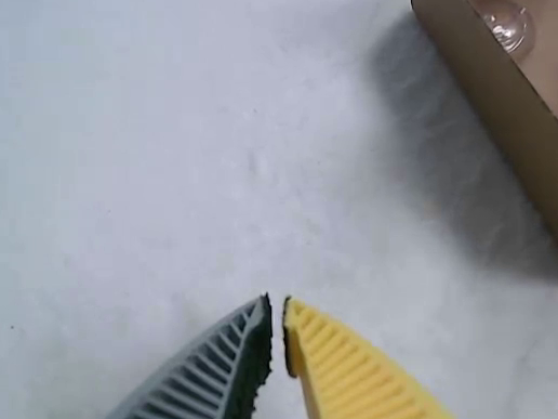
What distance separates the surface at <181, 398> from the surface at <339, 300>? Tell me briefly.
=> The actual distance between the surface at <181, 398> and the surface at <339, 300> is close to 100mm.
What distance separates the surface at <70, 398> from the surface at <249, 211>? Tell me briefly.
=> The actual distance between the surface at <70, 398> and the surface at <249, 211> is close to 102mm.
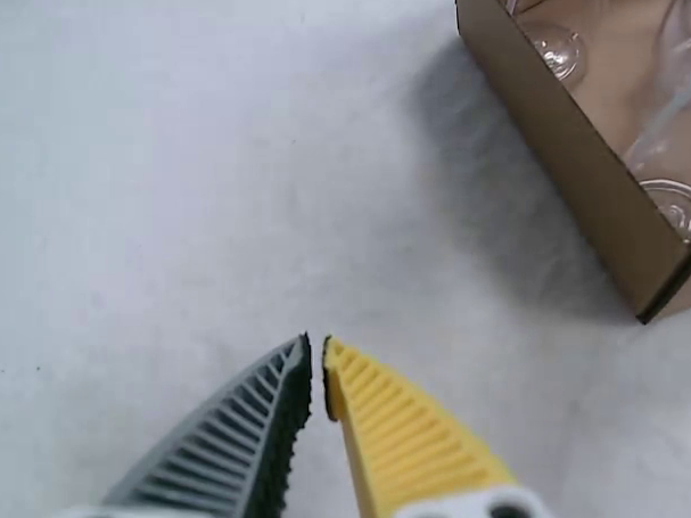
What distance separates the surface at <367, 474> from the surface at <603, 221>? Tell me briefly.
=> The actual distance between the surface at <367, 474> and the surface at <603, 221> is close to 117mm.
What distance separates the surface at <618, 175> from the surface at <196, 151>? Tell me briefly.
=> The actual distance between the surface at <618, 175> and the surface at <196, 151> is close to 180mm.
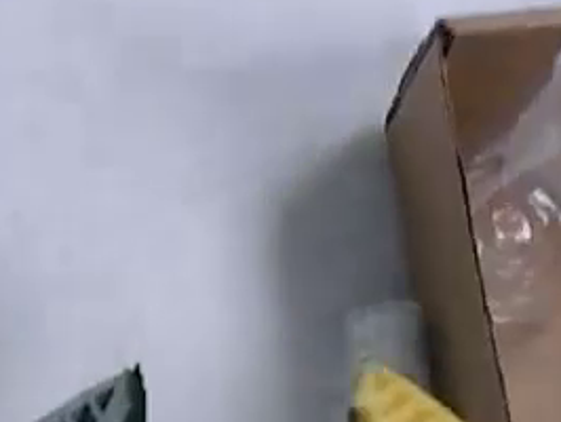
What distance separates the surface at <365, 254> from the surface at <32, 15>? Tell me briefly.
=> The actual distance between the surface at <365, 254> and the surface at <32, 15> is close to 105mm.
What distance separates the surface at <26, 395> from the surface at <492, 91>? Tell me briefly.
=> The actual distance between the surface at <26, 395> and the surface at <492, 91> is close to 125mm.
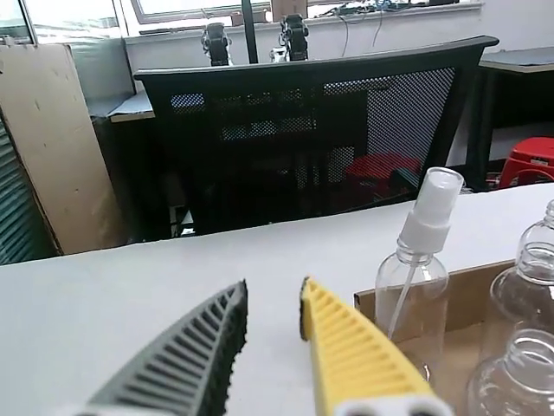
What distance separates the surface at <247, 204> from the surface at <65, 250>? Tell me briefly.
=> The actual distance between the surface at <247, 204> and the surface at <65, 250> is close to 645mm.
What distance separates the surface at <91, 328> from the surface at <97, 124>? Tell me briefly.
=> The actual distance between the surface at <91, 328> and the surface at <97, 124> is close to 1237mm.
